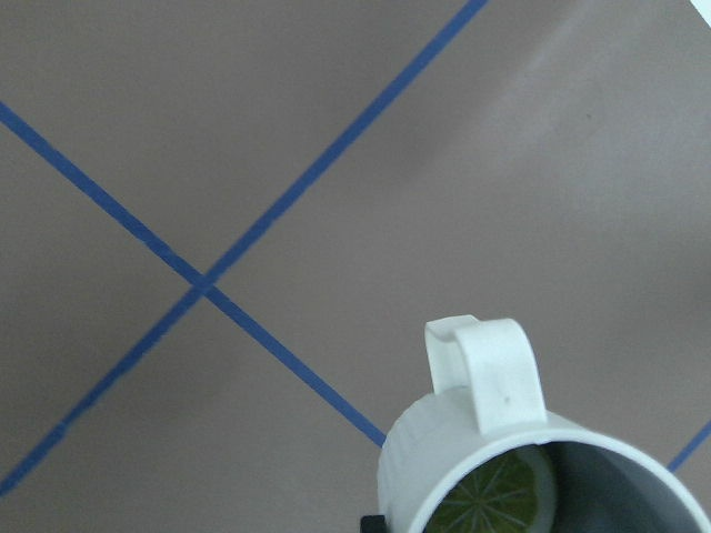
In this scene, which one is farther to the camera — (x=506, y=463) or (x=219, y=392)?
(x=219, y=392)

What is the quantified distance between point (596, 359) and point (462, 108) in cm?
22.5

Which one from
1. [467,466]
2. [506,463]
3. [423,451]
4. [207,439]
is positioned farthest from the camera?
[207,439]

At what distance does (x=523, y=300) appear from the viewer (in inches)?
15.64

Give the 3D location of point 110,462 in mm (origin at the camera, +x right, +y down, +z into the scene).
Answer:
(-174, 137, 366)

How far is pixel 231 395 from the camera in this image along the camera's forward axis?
1.222ft

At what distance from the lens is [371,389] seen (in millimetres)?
388

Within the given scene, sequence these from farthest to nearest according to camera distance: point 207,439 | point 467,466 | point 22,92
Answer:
point 207,439 > point 22,92 > point 467,466

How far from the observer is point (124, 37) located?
33.0 cm

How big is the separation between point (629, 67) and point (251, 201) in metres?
0.296

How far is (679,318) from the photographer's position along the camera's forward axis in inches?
16.57

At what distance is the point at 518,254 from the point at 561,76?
13.4 centimetres

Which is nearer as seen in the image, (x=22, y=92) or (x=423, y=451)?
(x=423, y=451)

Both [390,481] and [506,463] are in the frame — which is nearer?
[390,481]

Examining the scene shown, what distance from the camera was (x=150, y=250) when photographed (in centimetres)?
35.0

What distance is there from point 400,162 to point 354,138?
0.120 feet

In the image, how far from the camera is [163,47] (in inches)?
13.15

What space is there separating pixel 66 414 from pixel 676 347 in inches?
18.50

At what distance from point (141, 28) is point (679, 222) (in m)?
0.418

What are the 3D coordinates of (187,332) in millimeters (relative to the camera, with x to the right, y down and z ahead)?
(-118, 44, 361)

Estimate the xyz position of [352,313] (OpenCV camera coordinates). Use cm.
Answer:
(-0.2, 3.2, 37.8)

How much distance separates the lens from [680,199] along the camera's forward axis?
0.405 metres

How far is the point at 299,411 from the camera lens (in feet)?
1.253
